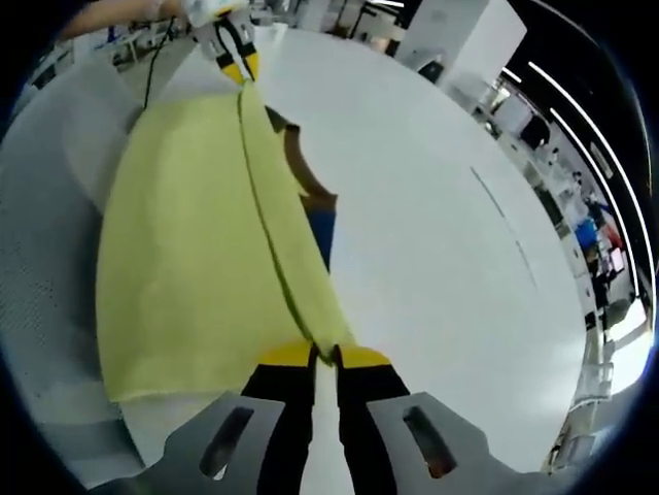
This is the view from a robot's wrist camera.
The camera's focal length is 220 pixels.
Comparing point (501, 303) and point (480, 199), the smaller distance from the camera belongs to point (501, 303).
Of the two, point (248, 236) and the template at (316, 200), the farther is the template at (316, 200).
Point (202, 106) sits 21 cm from the camera.
